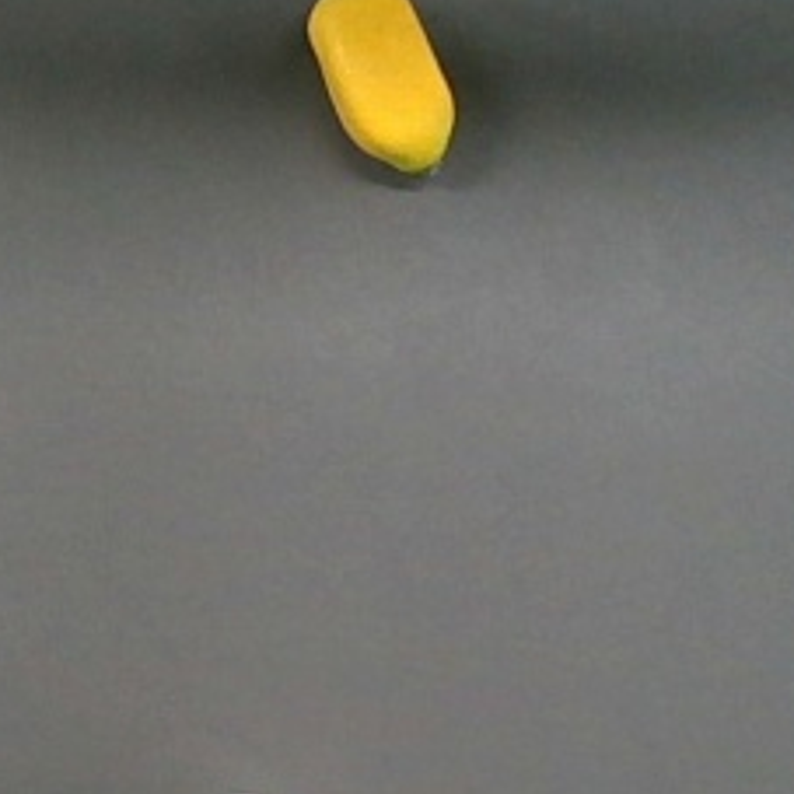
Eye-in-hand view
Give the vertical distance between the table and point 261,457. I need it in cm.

It's 0.0 centimetres up.

